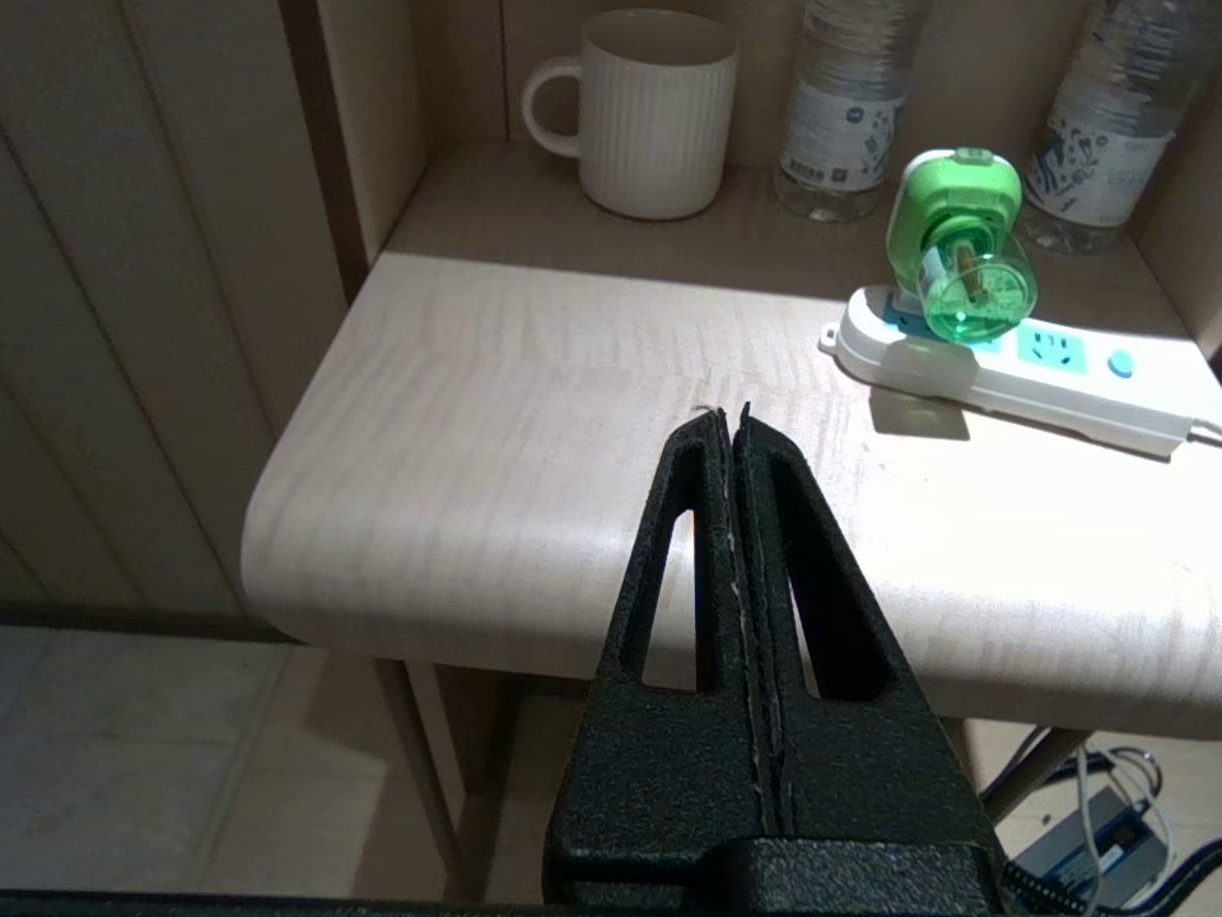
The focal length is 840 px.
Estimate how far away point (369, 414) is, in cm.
38.7
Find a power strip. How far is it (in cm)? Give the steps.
Location: (1082, 380)
Edge pixels: (842, 318), (1179, 404)
Size in pixels = sqrt((1179 - 842)^2 + (404 - 318)^2) = 348 px
Actual size ≈ 16.1 cm
Depth = focal length * actual size / size in pixels = 840 * 16.1 / 348 = 38.9 cm
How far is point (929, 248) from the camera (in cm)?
35.5
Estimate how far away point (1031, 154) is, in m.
0.55
